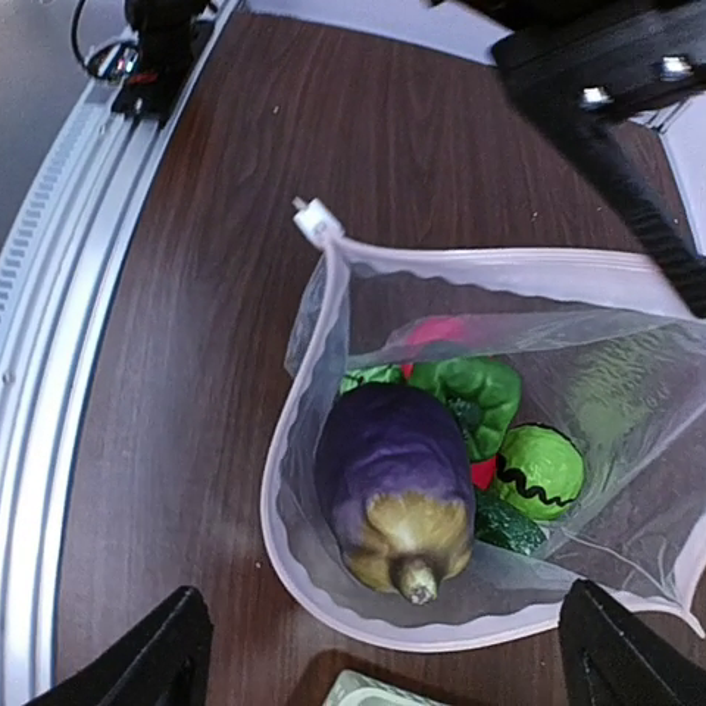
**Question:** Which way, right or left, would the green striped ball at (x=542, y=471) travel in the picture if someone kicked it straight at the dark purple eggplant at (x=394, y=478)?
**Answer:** Left.

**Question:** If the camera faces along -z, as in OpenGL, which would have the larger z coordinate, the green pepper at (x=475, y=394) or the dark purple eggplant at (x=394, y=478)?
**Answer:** The dark purple eggplant.

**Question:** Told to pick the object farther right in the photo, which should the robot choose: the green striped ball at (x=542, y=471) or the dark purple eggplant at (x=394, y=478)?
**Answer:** The green striped ball.

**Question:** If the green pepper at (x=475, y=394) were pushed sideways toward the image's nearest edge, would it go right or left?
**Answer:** Right.

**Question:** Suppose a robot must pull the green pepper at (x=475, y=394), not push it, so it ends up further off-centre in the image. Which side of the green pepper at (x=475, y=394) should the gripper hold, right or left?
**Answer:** Right.

